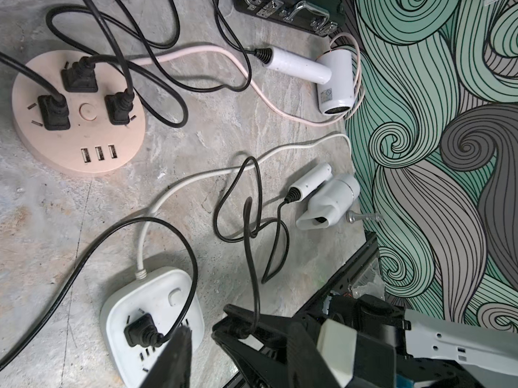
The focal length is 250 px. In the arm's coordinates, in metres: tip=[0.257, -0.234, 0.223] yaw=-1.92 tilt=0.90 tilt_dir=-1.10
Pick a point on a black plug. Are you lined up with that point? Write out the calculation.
Black plug: pixel (79, 78)
Going straight down, the gripper lands at: (105, 269)
Gap right in the image ~ -0.042 m
Gap up in the image ~ 0.159 m
Image right, in the arm's axes = (cos(yaw), sin(yaw)) = (cos(-1.92), sin(-1.92)) = (-0.342, -0.940)
Image up, in the arm's axes = (-sin(yaw), cos(yaw)) = (0.940, -0.342)
Move = gap right * image right + gap up * image up = -0.042 * (-0.342, -0.940) + 0.159 * (0.940, -0.342) = (0.164, -0.015) m
Target = tip + move = (0.257, -0.234) + (0.164, -0.015) = (0.421, -0.249) m
Distance to move = sqrt(0.164**2 + (-0.015)**2) = 0.165 m
Lined up (within 0.02 m)? 0.165 >= 0.02, so no
